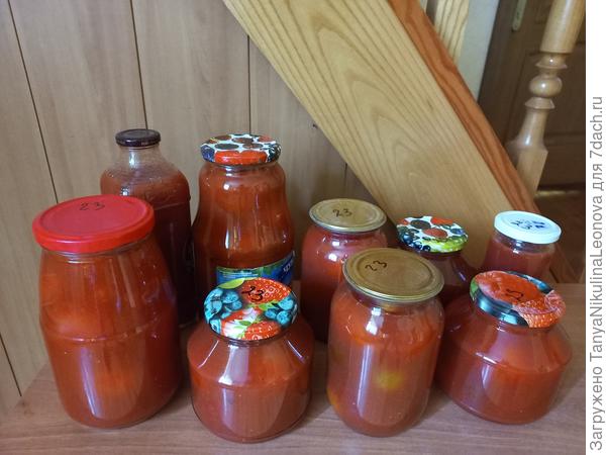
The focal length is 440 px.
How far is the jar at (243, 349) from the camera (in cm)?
43.6
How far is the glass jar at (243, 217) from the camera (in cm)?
52.6
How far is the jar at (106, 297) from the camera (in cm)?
42.8
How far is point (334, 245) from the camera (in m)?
0.493
